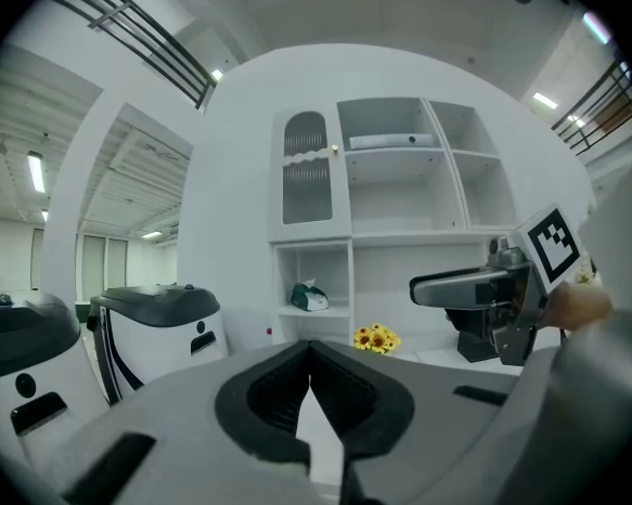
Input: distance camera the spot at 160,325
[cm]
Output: ~39.7 cm
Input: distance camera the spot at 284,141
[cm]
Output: ~61.6 cm
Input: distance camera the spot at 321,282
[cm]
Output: ~77.4 cm
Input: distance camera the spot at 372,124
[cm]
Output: ~69.3 cm
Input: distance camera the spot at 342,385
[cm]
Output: ~6.8 cm
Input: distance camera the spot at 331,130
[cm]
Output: ~57.1 cm
